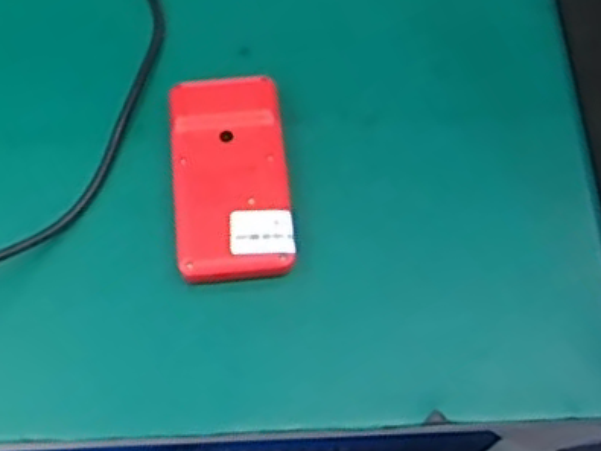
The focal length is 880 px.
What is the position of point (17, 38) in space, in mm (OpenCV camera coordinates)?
(-172, -114, 535)

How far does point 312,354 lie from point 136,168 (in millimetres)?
148

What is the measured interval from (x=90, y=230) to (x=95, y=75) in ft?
0.32

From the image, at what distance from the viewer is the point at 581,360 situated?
1.544 ft

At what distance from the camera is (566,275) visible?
1.602ft

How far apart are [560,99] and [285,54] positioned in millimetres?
168

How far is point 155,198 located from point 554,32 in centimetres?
26.4

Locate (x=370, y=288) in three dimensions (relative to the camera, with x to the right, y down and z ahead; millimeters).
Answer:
(39, 35, 488)

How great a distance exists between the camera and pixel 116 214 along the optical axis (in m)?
0.50

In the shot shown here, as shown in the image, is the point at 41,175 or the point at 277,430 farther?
the point at 41,175

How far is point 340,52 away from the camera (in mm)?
550

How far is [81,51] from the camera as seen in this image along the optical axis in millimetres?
528

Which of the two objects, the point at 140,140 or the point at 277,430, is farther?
the point at 140,140

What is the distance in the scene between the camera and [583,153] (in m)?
0.52

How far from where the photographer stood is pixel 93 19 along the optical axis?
53.6 centimetres

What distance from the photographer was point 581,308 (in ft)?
1.59

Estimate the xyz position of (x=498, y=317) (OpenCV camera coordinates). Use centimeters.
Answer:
(10.7, 5.0, 48.0)

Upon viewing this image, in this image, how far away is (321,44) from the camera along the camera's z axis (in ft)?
1.80

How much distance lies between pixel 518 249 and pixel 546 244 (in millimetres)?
16

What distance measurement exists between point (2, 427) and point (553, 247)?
308 millimetres
